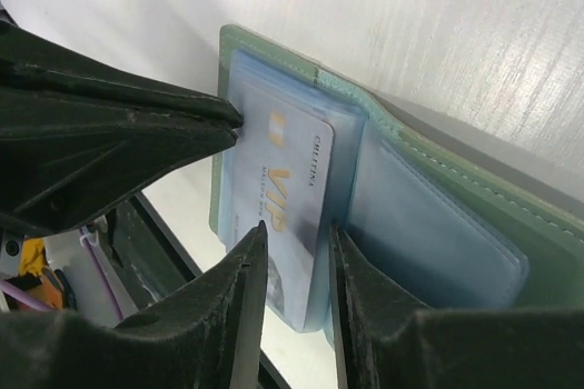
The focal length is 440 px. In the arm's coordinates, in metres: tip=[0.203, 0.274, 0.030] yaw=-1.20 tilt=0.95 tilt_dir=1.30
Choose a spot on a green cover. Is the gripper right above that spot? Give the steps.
Green cover: at (577, 263)
Spot straight below the gripper: (310, 232)
Error right in the picture ≈ 0.080 m
Error up in the picture ≈ 0.019 m, ignoring height (the point only appears below the landing spot because of the viewpoint)
Picture right, in the arm's axes = (cos(yaw), sin(yaw)) = (cos(-1.20), sin(-1.20)) = (0.362, -0.932)
Picture up, in the arm's axes = (-sin(yaw), cos(yaw)) = (0.932, 0.362)
Move = error right * picture right + error up * picture up = 0.080 * (0.362, -0.932) + 0.019 * (0.932, 0.362) = (0.047, -0.068) m
New position = tip + move = (0.203, 0.274) + (0.047, -0.068) = (0.250, 0.206) m
Length of the move = sqrt(0.047^2 + (-0.068)^2) = 0.083 m
Lined up (within 0.02 m)? 0.083 >= 0.02, so no
